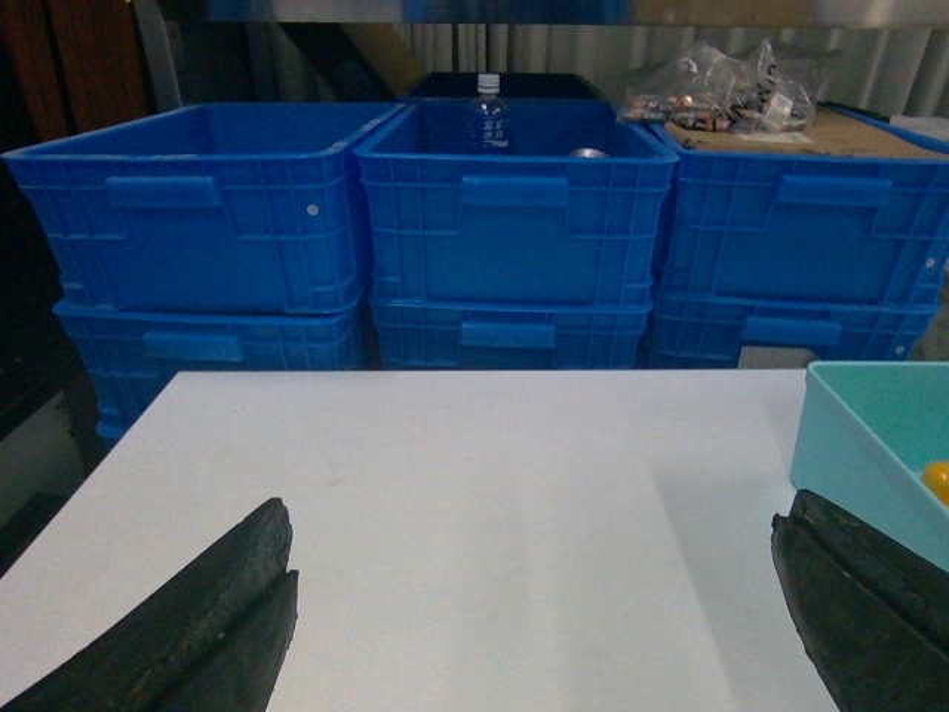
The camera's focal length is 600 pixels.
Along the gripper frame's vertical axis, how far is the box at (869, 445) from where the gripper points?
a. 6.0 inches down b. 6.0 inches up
a
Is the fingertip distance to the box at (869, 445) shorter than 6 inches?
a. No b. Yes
a
